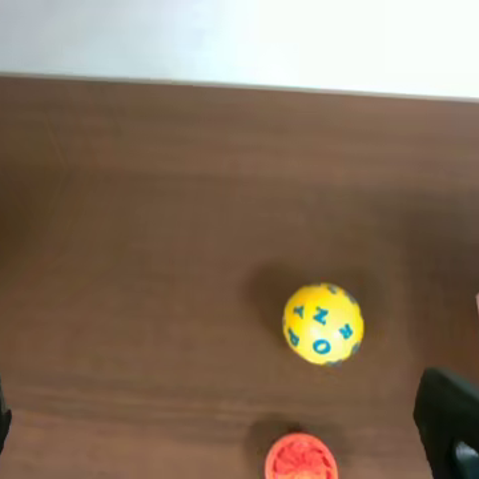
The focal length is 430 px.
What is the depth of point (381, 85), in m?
0.542
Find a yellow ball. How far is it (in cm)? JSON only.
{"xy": [322, 318], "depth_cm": 33.1}
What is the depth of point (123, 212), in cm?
46.1
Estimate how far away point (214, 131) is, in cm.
51.8
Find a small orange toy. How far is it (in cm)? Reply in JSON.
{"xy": [296, 451], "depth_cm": 32.0}
